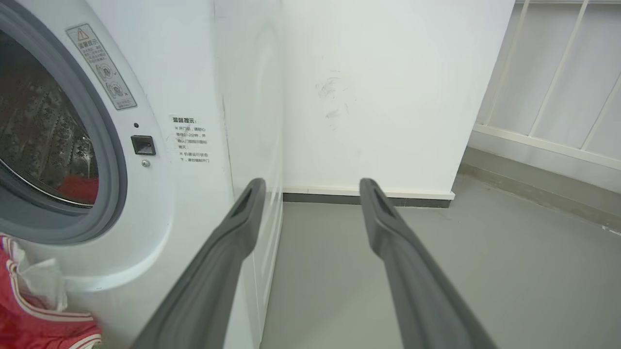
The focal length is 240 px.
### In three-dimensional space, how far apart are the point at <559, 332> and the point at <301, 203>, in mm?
~821 mm.

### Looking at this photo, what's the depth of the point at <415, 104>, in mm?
~796 mm.

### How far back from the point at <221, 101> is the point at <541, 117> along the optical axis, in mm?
~882 mm.

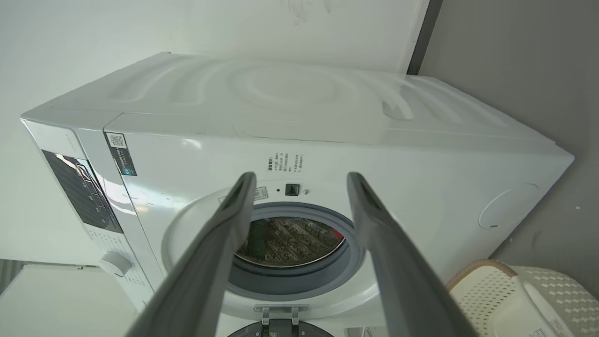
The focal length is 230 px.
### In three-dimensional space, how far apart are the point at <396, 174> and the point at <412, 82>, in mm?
~472 mm.

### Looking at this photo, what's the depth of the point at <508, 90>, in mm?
~494 mm.

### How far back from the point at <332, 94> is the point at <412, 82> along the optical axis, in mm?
~198 mm.

